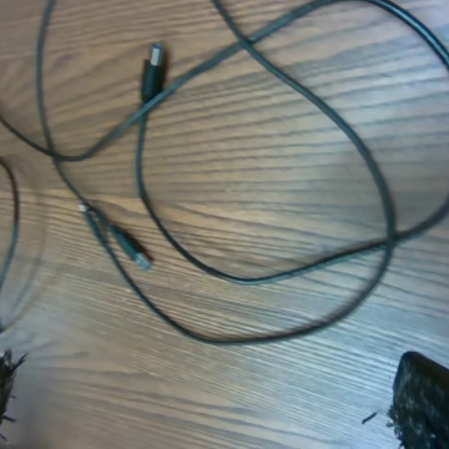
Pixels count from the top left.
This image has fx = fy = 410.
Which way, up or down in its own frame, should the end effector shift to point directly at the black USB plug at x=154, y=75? up
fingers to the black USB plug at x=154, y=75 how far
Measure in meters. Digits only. 0.247
